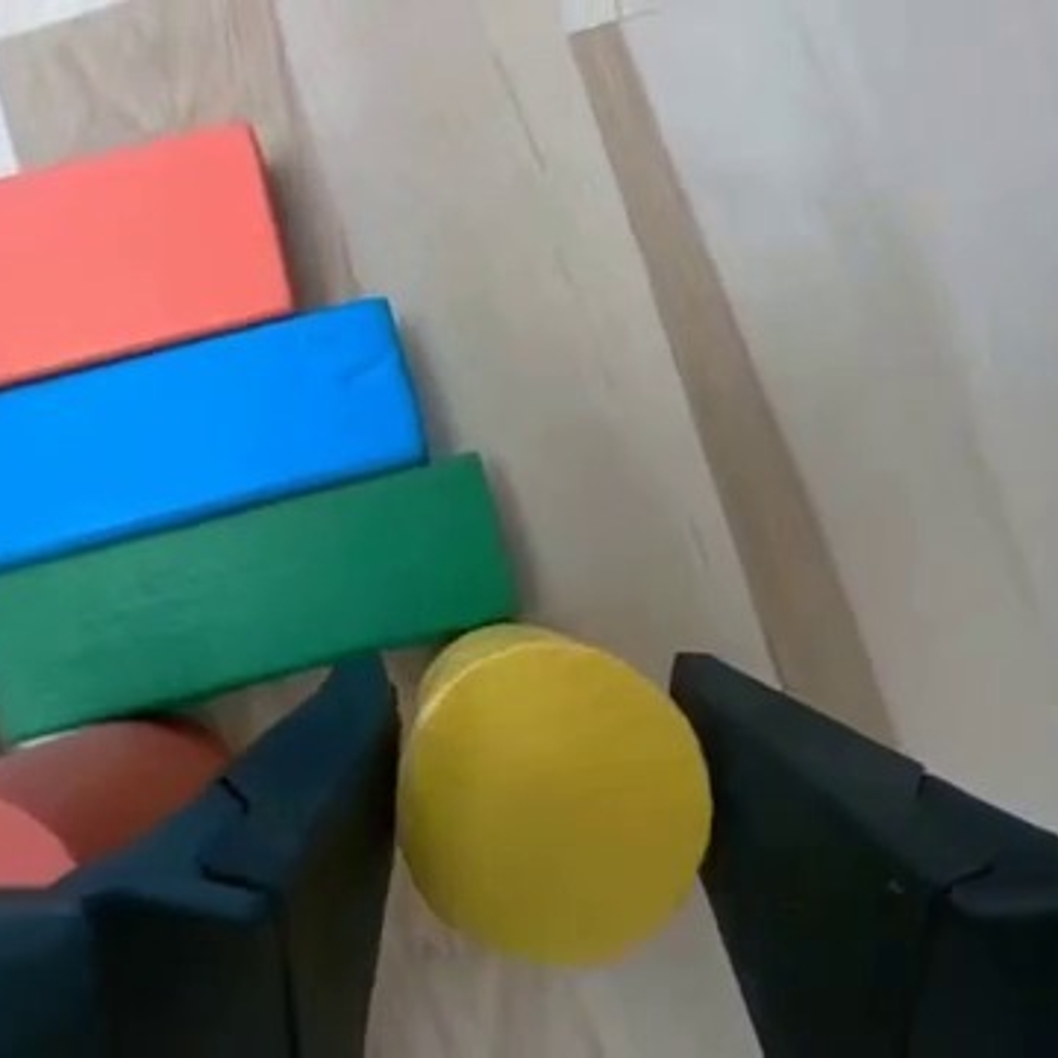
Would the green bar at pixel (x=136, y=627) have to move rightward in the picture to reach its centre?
yes
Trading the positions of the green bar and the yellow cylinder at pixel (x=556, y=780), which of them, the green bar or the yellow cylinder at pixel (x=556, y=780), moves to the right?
the green bar
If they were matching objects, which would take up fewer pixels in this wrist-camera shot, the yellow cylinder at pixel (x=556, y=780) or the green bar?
the green bar
